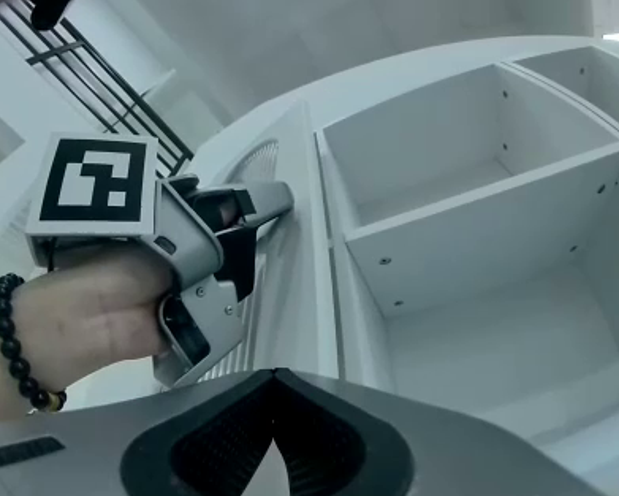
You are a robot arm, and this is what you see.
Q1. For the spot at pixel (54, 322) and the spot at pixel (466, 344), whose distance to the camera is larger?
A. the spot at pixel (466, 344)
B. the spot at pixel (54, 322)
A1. A

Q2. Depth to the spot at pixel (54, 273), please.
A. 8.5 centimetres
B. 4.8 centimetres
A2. A

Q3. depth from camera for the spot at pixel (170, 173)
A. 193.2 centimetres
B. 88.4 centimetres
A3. A

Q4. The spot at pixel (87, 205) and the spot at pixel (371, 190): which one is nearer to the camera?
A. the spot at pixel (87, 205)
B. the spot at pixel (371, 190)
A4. A

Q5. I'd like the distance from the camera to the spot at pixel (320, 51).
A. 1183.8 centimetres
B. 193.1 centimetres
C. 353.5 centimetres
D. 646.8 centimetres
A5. C

